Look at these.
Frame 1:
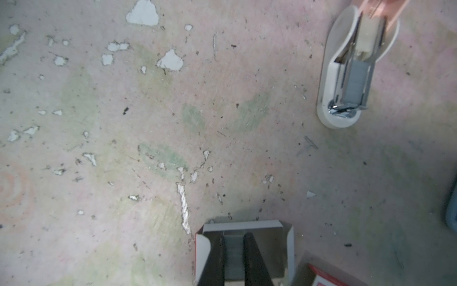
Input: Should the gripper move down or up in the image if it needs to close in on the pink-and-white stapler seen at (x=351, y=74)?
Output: up
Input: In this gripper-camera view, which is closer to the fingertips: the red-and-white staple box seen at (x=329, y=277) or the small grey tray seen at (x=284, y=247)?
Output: the small grey tray
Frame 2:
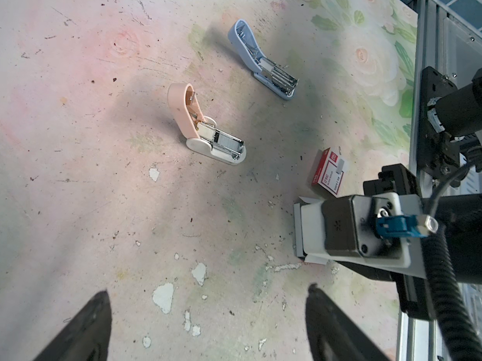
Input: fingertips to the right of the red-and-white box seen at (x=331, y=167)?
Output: nope
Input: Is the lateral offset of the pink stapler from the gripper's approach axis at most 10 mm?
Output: nope
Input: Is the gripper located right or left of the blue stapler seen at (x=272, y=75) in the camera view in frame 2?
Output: left
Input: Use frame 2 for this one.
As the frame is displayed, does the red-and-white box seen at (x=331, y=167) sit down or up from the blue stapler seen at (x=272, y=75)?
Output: down
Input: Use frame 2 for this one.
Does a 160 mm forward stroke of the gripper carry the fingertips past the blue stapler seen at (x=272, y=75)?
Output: nope
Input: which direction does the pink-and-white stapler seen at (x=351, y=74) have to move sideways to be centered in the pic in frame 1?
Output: left
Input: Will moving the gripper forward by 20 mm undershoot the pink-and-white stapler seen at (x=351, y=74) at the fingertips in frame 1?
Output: yep
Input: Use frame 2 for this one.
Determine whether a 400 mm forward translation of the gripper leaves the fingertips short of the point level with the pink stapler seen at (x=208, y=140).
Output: nope
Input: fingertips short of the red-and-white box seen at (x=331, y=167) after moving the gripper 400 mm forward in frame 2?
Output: nope
